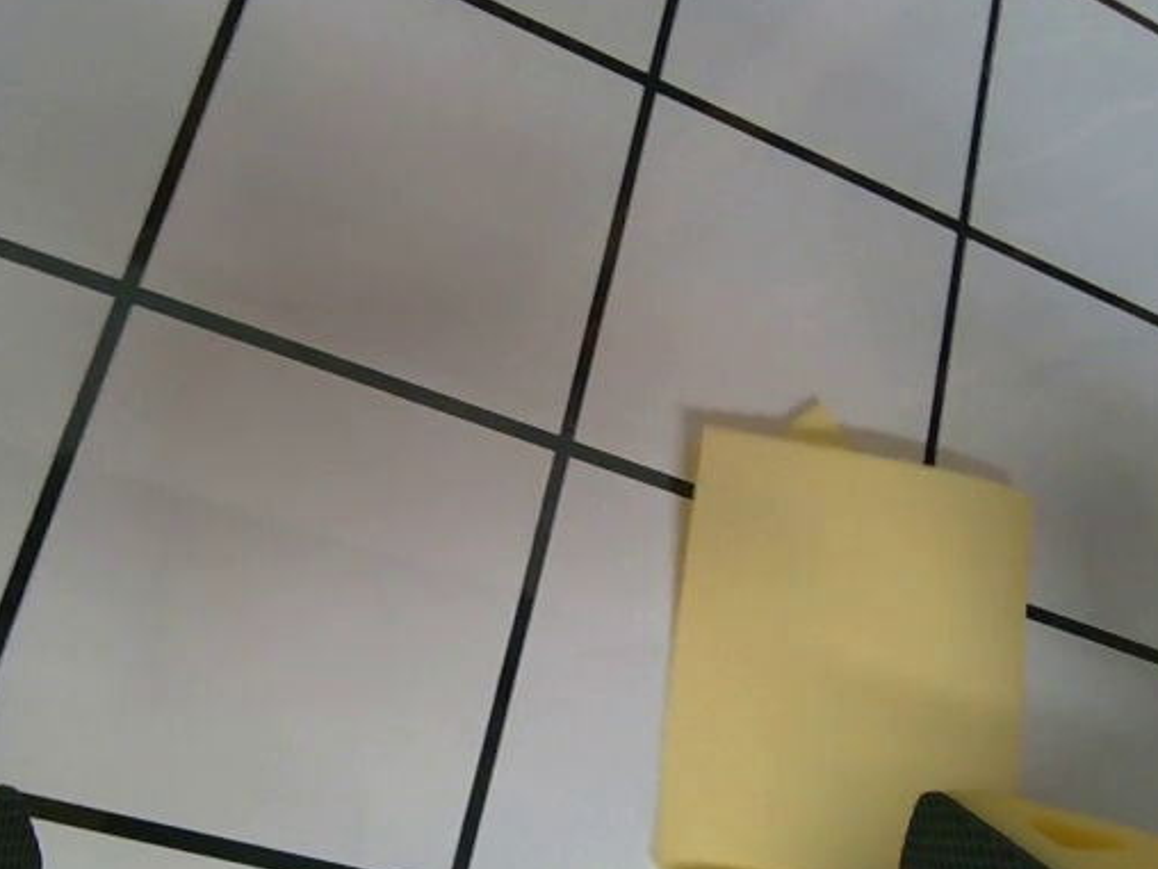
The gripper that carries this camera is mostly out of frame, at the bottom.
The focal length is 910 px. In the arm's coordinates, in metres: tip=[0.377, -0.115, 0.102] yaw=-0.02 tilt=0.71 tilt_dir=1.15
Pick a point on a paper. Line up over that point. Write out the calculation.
Paper: pixel (849, 667)
Where the gripper would land: (320, 751)
Error right in the image ≈ 0.129 m
Error up in the image ≈ 0.017 m
Image right, in the arm's axes = (cos(yaw), sin(yaw)) = (cos(-0.02), sin(-0.02)) = (1.000, -0.020)
Image up, in the arm's axes = (-sin(yaw), cos(yaw)) = (0.020, 1.000)
Move = error right · image right + error up · image up = 0.129 · (1.000, -0.020) + 0.017 · (0.020, 1.000) = (0.129, 0.014) m
New position = tip + move = (0.377, -0.115) + (0.129, 0.014) = (0.506, -0.101) m
Length of the move = √(0.129² + 0.014²) = 0.130 m
Lined up before the move (within 0.02 m)? 0.130 ≥ 0.02, so no
